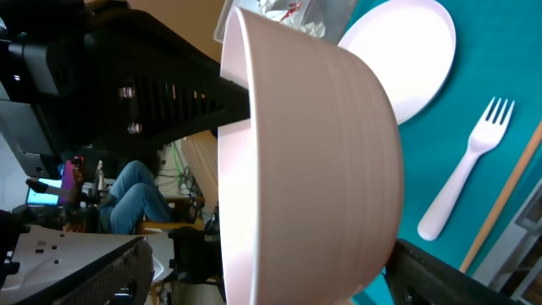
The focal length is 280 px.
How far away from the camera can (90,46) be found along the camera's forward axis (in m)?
0.114

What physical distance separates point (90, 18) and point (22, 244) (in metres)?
0.331

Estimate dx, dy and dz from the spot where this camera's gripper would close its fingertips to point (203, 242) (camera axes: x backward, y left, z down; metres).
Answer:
(-0.391, 0.115, 0.127)

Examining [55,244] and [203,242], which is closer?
[55,244]

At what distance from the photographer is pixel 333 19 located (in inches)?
18.70

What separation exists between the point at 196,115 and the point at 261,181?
0.312ft

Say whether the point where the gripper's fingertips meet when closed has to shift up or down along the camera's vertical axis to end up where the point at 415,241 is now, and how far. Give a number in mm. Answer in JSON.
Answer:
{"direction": "down", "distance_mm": 67}

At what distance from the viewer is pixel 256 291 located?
6.8cm

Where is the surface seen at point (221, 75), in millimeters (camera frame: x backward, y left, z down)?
(-146, 25, -40)

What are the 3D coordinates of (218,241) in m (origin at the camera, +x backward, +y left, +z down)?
(-0.522, 0.095, 0.171)

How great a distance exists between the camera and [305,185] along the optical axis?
2.68 inches

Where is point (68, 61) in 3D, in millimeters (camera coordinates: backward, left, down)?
(-109, 81, -36)

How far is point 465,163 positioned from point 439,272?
0.262m

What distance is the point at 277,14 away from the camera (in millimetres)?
594

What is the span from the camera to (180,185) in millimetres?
3154

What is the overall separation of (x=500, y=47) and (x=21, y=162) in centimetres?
39.8

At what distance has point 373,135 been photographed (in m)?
0.082

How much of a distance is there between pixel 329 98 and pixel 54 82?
104 mm

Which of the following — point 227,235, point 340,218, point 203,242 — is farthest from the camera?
point 203,242

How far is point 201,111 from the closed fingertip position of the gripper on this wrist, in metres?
0.085

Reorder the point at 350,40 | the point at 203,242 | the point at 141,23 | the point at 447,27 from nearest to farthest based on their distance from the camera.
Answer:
the point at 141,23 < the point at 447,27 < the point at 350,40 < the point at 203,242

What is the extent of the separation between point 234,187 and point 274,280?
112 millimetres

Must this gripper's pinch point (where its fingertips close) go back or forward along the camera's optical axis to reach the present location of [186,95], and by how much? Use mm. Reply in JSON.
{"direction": "forward", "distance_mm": 45}

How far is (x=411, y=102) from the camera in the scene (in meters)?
0.338

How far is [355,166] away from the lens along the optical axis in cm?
7.7

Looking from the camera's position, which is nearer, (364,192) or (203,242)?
(364,192)

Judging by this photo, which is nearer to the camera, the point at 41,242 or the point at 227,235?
the point at 227,235
